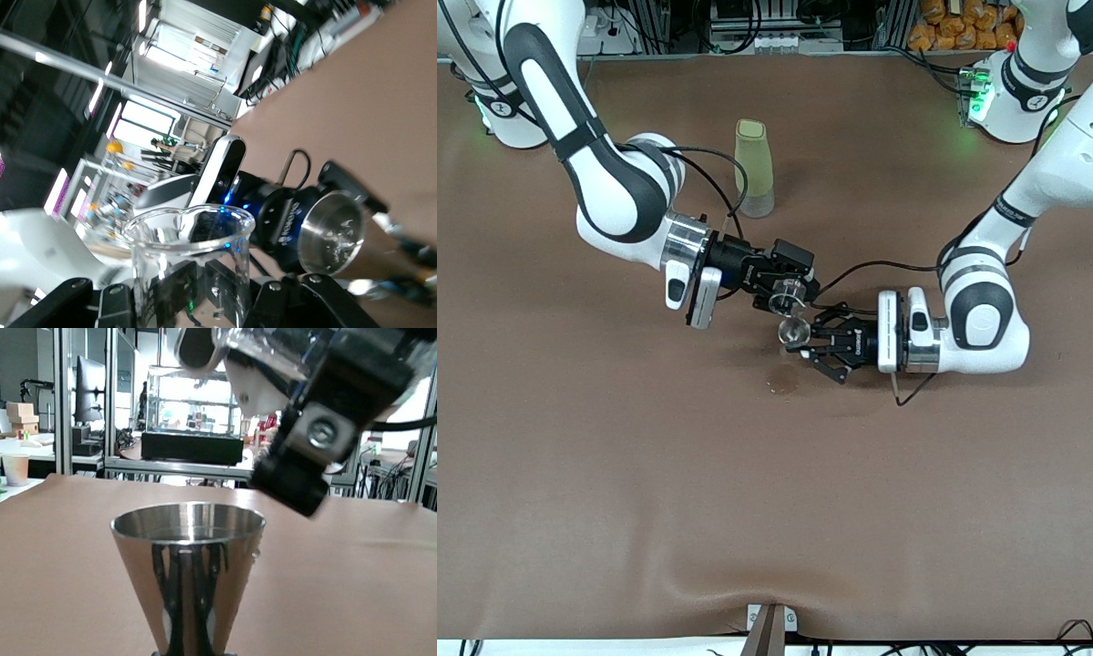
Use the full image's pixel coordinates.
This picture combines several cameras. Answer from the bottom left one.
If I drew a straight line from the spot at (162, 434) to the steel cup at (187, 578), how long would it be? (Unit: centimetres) I'd say 190.2 centimetres.
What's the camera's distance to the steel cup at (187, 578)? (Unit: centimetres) The steel cup at (187, 578) sits about 11.7 centimetres away.
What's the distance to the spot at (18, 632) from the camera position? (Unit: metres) 0.427 metres from the camera.
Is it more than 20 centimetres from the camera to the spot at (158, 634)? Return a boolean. False
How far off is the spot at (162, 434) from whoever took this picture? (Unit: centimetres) Close to 198.1 centimetres.
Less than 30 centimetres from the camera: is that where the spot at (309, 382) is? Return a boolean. True
